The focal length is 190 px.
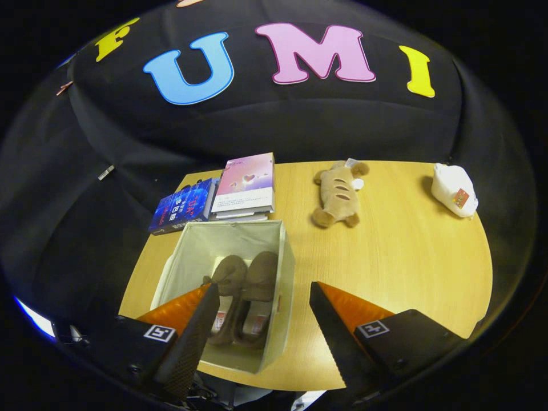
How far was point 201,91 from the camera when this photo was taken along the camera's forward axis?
0.50 m

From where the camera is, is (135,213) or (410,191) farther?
(135,213)

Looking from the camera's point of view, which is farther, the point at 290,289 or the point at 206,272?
the point at 206,272

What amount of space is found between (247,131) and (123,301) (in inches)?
34.13

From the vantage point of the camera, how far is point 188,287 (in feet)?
1.07

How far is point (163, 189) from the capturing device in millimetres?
911

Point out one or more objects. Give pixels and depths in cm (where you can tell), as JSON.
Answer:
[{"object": "brown plush toy", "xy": [338, 194], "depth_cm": 45.2}, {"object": "white fabric storage box", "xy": [284, 268]}, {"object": "blue book", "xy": [182, 206], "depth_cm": 57.4}]

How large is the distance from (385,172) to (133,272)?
999mm

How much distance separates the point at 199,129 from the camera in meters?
0.64

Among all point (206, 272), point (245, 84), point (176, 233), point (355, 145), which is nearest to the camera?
point (206, 272)

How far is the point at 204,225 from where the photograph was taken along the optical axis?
0.33 metres

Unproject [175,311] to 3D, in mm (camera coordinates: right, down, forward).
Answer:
(-61, 76, 87)

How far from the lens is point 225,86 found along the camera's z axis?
49.0 cm

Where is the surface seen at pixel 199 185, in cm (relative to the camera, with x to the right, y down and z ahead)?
(-25.5, -8.0, 60.5)

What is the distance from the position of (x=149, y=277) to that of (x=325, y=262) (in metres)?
0.54

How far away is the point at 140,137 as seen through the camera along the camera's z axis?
644mm

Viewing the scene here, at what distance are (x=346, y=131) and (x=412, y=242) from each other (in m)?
0.48

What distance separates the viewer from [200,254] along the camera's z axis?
37.8 cm
